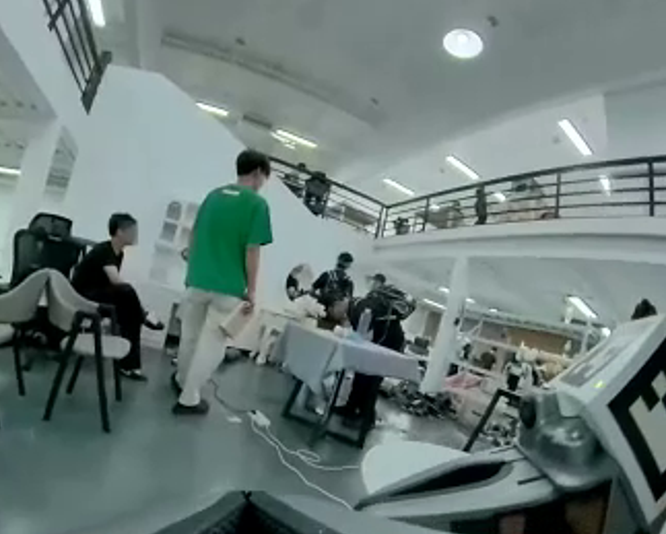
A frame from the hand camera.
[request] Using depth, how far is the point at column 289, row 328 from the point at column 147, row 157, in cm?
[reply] 335.7
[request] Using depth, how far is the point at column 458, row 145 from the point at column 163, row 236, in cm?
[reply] 727.7
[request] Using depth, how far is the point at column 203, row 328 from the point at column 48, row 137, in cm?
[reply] 303.2
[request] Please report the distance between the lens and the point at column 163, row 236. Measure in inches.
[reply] 153.1
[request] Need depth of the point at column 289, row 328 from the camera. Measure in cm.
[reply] 246.8
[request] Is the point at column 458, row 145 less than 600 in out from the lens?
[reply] Yes.
